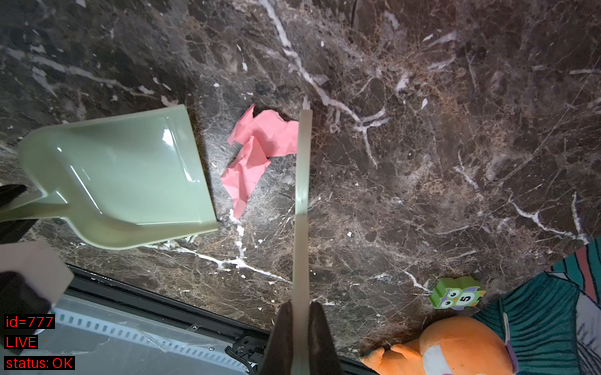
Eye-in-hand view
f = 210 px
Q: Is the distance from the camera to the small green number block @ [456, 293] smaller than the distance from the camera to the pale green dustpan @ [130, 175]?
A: no
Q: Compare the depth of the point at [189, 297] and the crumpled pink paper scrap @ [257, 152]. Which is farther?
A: The point at [189, 297].
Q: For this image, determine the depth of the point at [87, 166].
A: 19.6 cm, roughly.
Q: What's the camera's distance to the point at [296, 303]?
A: Roughly 8.8 cm.
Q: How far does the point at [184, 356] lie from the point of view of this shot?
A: About 38.0 cm from the camera.
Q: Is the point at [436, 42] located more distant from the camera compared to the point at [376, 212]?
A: no
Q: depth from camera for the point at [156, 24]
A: Depth: 16.2 cm.
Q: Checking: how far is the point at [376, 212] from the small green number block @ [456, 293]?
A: Best guess: 19.6 cm.
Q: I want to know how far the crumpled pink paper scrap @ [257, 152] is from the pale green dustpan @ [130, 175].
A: Looks like 12.8 cm.
